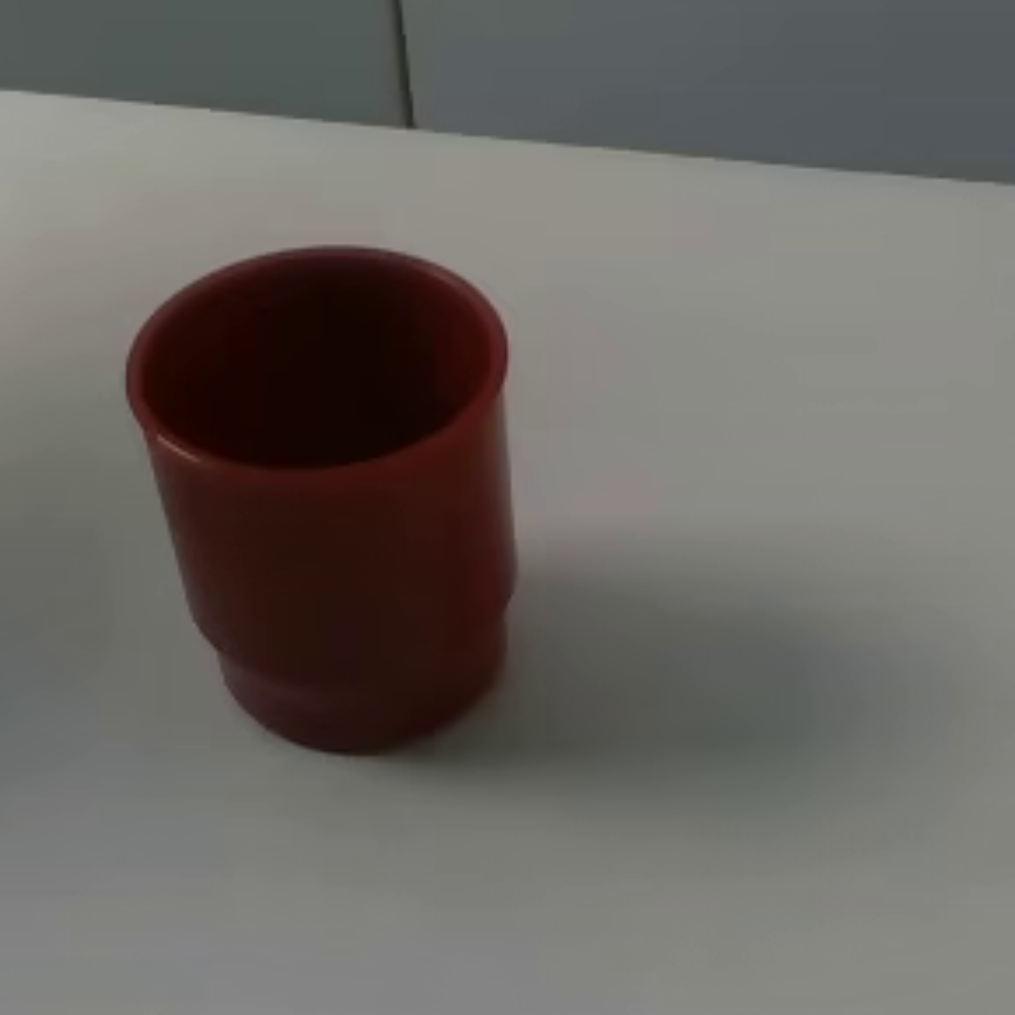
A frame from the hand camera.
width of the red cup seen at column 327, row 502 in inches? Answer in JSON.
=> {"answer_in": 2.7}
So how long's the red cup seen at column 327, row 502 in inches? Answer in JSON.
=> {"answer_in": 4.1}
